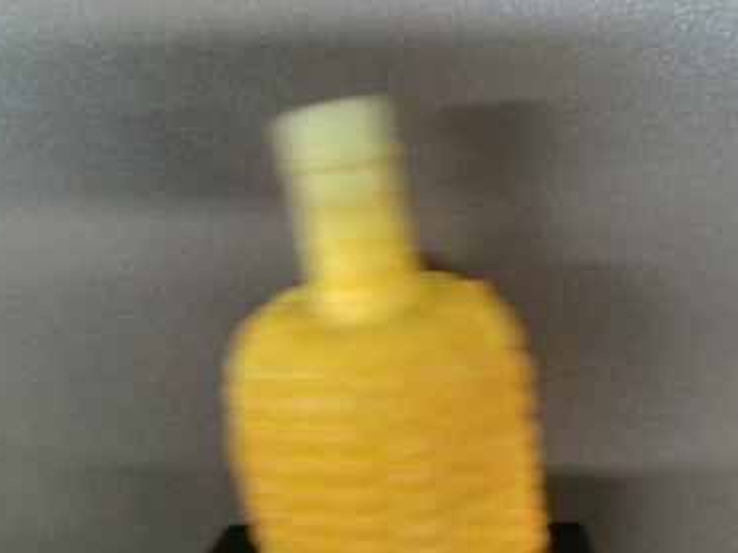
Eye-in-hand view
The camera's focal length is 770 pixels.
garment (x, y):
garment not found
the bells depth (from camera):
can't see any bells
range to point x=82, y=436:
164 mm
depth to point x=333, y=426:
118 mm
